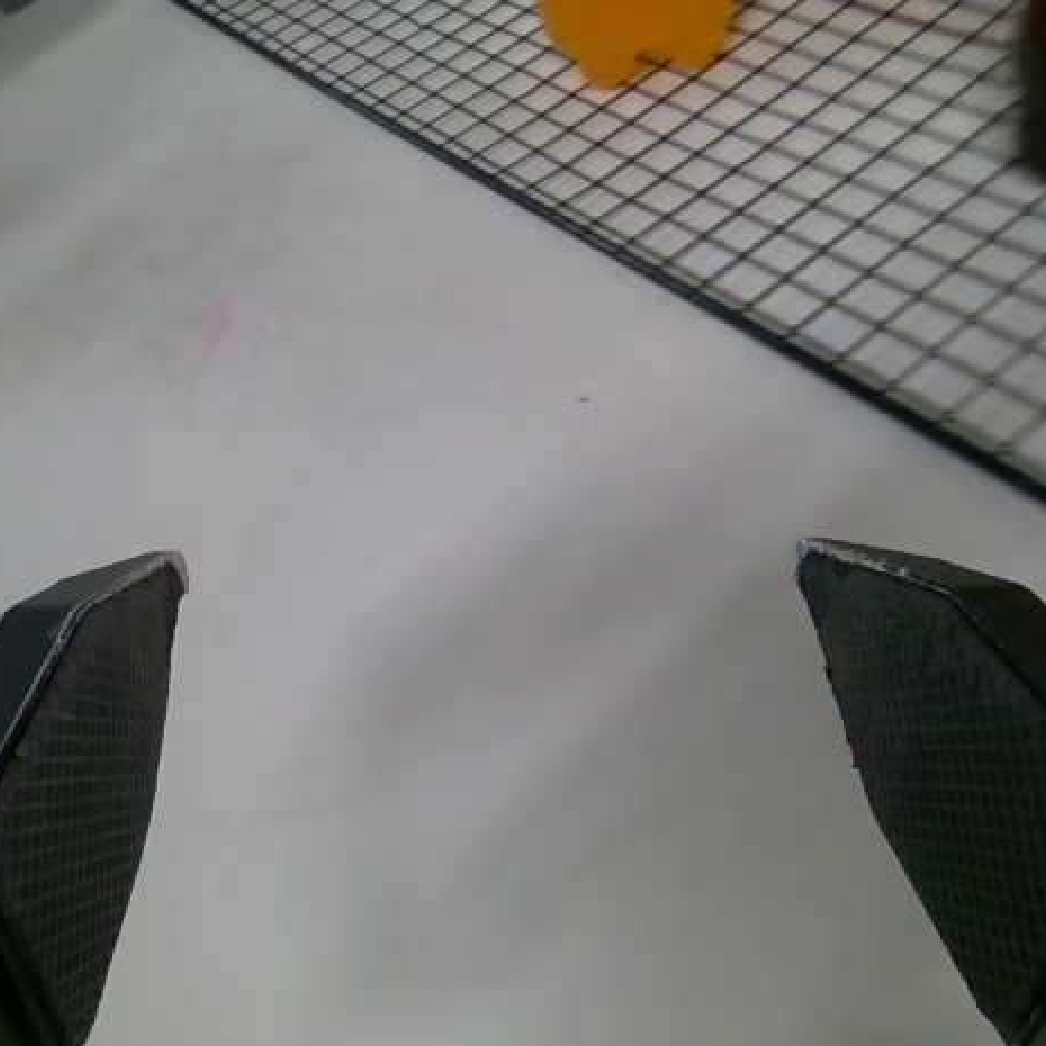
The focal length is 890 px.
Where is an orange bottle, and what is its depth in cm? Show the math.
Position in the image: (606, 34)
Opposite edges: (554, 43), (720, 43)
Apparent size = 720 - 554 = 166 px
Actual size ≈ 4.8 cm
Depth = focal length · actual size / apparent size = 890 · 4.8 / 166 = 25.7 cm
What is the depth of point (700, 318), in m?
0.21
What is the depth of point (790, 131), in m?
0.24
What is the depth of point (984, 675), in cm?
7.0
